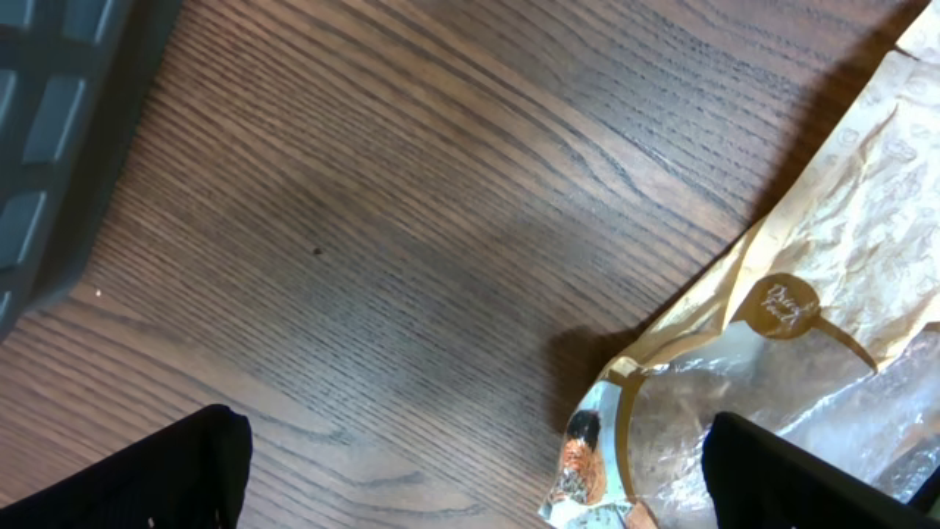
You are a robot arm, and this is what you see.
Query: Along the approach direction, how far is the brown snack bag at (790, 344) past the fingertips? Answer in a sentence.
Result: The gripper's remaining advance to be level with the brown snack bag at (790, 344) is 6.2 cm.
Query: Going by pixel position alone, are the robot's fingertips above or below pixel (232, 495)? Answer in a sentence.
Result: The robot's fingertips appear above pixel (232, 495) in the image.
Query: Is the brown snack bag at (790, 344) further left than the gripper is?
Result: No
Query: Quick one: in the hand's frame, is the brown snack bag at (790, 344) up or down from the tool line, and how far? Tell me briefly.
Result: Go 2.2 cm down.
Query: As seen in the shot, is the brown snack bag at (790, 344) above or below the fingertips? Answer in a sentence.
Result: In the shot, the brown snack bag at (790, 344) is above the fingertips.
